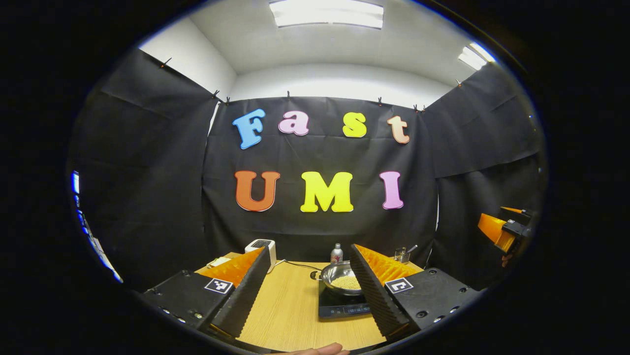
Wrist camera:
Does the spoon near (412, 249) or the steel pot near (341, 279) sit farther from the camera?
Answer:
spoon
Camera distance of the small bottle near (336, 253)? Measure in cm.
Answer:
66.0
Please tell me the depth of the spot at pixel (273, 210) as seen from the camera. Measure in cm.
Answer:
93.8
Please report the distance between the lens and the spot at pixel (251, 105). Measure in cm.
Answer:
107.1
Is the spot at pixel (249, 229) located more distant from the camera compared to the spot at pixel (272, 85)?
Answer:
no
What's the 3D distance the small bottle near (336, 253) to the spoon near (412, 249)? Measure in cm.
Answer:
39.8
